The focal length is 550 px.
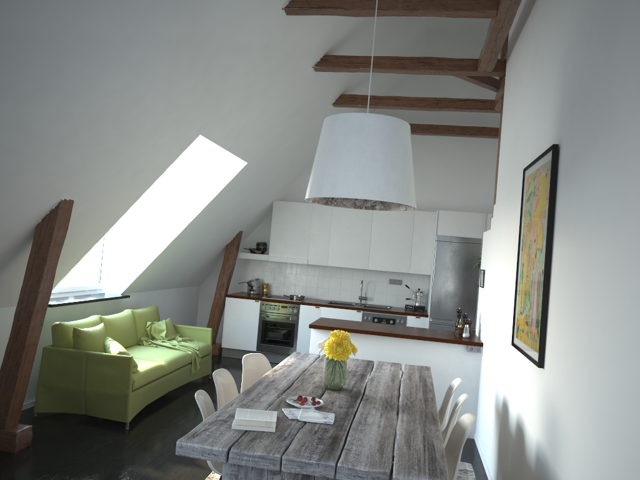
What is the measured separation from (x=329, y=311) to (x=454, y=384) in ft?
12.6

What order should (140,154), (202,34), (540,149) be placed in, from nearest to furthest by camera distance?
1. (540,149)
2. (202,34)
3. (140,154)

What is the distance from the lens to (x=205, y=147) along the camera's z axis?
552 centimetres

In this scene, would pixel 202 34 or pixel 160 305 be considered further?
pixel 160 305

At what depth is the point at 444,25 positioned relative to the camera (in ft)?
24.0

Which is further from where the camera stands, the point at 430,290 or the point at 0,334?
the point at 430,290

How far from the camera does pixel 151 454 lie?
4.20 m

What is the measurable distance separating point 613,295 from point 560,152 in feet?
3.78

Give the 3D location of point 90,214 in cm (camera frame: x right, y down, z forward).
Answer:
(-188, -21, 454)

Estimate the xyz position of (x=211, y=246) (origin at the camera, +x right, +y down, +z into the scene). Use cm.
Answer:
(-152, 9, 776)

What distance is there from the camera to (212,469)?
2880mm

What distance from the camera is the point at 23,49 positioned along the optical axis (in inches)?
109

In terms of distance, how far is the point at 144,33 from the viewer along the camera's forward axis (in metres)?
3.34

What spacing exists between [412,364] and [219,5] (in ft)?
11.8

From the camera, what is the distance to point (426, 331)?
574 centimetres

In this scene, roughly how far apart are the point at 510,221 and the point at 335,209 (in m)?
4.11

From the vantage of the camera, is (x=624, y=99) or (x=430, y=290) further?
(x=430, y=290)

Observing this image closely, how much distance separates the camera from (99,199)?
14.6 ft

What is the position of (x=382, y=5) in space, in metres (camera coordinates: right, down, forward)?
(0.47, -1.76, 4.16)

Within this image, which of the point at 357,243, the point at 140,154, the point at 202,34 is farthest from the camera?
the point at 357,243

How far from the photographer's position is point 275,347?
794 cm

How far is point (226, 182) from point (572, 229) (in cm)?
443

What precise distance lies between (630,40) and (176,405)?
4948 mm
